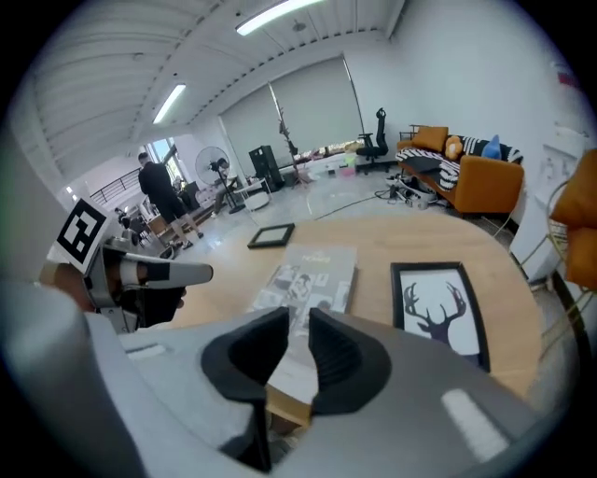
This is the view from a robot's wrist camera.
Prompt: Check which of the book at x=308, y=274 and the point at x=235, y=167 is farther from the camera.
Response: the point at x=235, y=167

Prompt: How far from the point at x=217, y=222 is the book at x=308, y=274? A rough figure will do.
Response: 3.2 meters

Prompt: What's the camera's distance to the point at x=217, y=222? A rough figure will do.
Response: 2.8 meters

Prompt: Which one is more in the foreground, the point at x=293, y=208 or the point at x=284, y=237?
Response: the point at x=284, y=237

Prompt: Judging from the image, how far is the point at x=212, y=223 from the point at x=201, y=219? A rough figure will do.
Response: 0.7 meters

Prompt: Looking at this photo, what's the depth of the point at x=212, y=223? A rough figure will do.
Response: 2.9 meters

